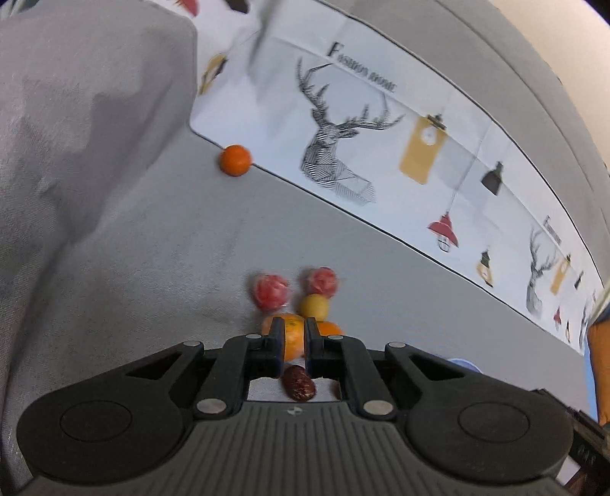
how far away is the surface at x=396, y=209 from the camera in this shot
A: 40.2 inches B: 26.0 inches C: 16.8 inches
C
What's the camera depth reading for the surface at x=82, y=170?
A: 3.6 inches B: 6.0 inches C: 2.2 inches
B
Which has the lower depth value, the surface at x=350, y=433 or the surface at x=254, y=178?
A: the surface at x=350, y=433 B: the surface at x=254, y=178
A
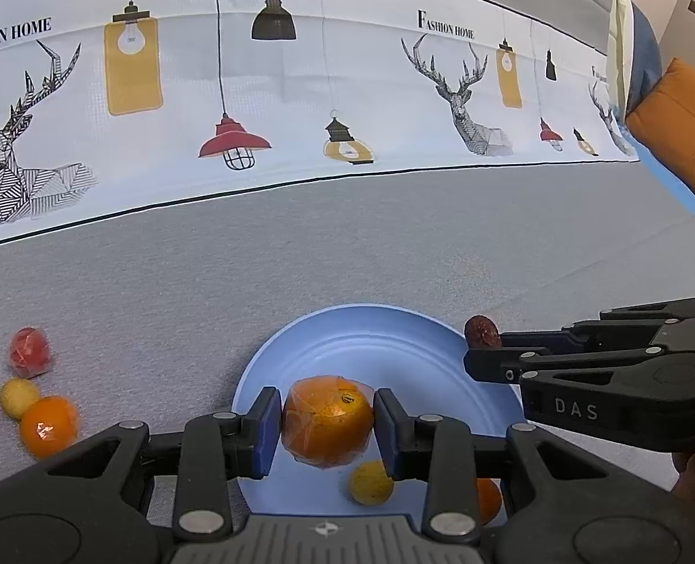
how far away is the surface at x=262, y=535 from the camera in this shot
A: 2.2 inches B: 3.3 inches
A
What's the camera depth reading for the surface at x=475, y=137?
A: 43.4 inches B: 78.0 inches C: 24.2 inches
C
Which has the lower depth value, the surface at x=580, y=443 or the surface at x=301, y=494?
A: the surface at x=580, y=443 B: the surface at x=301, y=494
B
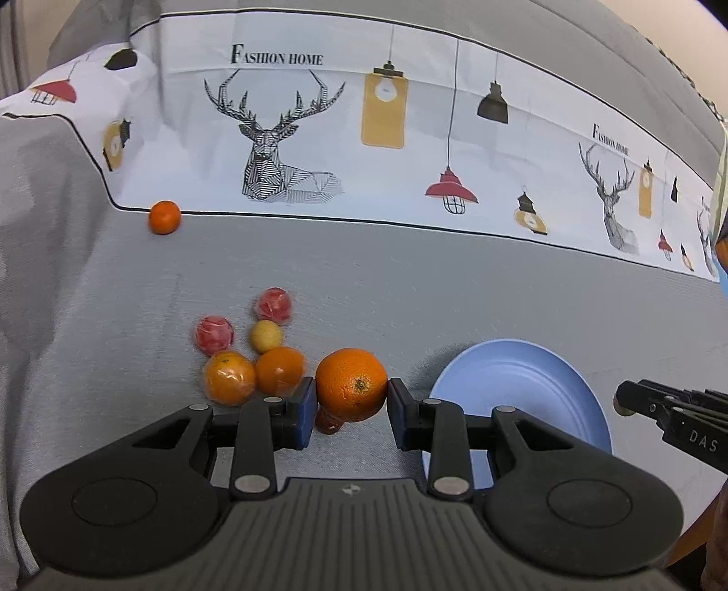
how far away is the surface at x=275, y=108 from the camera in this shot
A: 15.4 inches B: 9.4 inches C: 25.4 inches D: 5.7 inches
A
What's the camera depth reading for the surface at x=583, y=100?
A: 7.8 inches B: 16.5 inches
B
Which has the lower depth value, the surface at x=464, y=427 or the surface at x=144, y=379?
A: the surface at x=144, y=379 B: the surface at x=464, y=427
B
